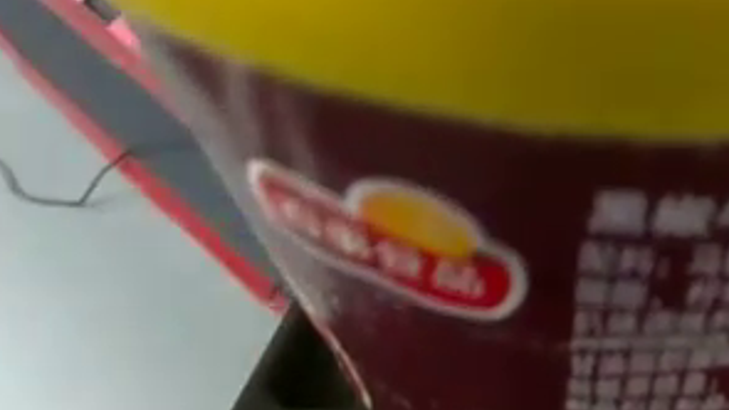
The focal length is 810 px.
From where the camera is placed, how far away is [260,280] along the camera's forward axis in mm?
1314

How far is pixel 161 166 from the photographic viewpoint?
58.11 inches

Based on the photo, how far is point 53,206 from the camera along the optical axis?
5.359ft

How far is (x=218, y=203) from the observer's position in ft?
4.582

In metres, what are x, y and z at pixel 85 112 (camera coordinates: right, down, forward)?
(-0.507, -0.173, 1.601)

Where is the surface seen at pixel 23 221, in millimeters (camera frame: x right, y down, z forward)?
(-626, 29, 1634)

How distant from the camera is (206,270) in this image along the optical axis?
57.54 inches

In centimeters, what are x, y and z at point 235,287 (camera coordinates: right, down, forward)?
(-21.1, 13.9, 142.7)

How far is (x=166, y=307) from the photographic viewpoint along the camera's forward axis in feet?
4.752

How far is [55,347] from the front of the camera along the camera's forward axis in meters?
1.471

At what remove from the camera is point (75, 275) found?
153.8 centimetres

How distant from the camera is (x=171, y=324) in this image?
1.429 meters
